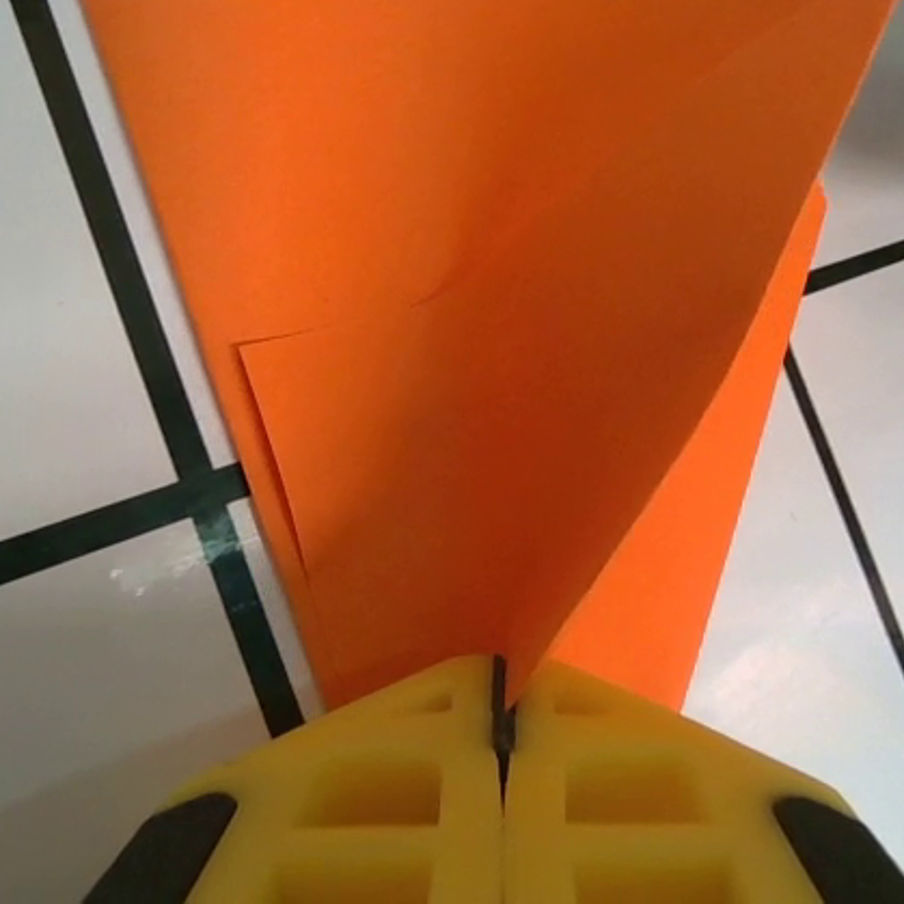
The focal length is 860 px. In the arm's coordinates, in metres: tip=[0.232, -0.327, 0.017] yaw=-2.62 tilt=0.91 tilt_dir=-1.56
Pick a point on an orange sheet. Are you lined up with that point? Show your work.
Orange sheet: pixel (480, 132)
Going straight down, the gripper lands at: (459, 698)
Error right in the image ≈ 0.000 m
Error up in the image ≈ 0.077 m
Image right, in the arm's axes = (cos(yaw), sin(yaw)) = (cos(-2.62), sin(-2.62)) = (-0.867, -0.498)
Image up, in the arm's axes = (-sin(yaw), cos(yaw)) = (0.498, -0.867)
Move = error right · image right + error up · image up = 0.000 · (-0.867, -0.498) + 0.077 · (0.498, -0.867) = (0.038, -0.067) m
Target = tip + move = (0.232, -0.327) + (0.038, -0.067) = (0.270, -0.394) m
Distance to move = √(0.038² + (-0.067)²) = 0.077 m
Lined up (within 0.02 m)? 0.077 ≥ 0.02, so no
